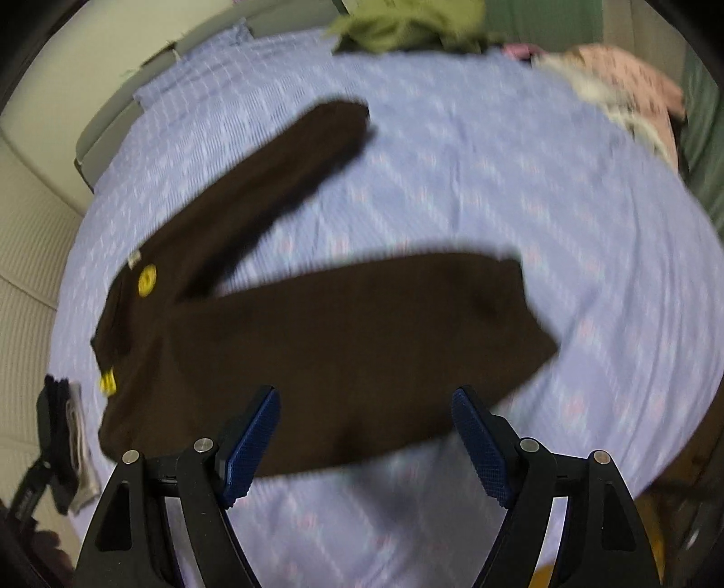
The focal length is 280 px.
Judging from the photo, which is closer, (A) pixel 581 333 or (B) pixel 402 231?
(A) pixel 581 333

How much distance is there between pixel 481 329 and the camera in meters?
0.172

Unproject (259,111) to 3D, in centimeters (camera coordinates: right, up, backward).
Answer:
(-22.6, 42.2, -44.5)

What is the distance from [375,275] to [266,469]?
0.588 feet

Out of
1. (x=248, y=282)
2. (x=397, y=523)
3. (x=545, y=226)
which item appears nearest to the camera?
(x=397, y=523)

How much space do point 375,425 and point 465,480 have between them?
3.23 inches

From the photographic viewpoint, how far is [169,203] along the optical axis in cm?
39.7

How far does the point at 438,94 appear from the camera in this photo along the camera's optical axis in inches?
13.18

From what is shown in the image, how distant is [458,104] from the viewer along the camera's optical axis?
31.5 cm

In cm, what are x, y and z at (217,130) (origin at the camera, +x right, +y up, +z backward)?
(-33.0, 40.1, -45.8)

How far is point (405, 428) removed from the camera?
0.186 meters

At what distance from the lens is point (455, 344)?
175 millimetres

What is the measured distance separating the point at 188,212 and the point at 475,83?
0.504m

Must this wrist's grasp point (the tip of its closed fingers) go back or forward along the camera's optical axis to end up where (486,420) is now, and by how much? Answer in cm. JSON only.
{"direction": "back", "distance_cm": 4.7}

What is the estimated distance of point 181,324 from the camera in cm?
23.9

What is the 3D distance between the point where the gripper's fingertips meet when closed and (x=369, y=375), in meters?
0.069

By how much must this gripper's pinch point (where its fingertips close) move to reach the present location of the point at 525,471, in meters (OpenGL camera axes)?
(0.043, -0.008, 0.070)

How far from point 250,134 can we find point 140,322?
377mm

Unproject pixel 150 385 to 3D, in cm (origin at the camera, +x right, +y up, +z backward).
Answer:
(-23.2, -7.9, -22.7)

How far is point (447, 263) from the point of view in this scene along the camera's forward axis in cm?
18.9

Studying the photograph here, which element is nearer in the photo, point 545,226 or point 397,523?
point 397,523

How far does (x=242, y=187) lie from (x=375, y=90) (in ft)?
0.980

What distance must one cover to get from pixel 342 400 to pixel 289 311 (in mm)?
83

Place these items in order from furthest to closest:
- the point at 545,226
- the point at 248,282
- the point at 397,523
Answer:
the point at 248,282 → the point at 545,226 → the point at 397,523

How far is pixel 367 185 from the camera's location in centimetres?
28.7

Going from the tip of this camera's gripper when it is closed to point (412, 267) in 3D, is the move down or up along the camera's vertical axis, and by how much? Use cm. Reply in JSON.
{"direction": "up", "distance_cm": 6.8}
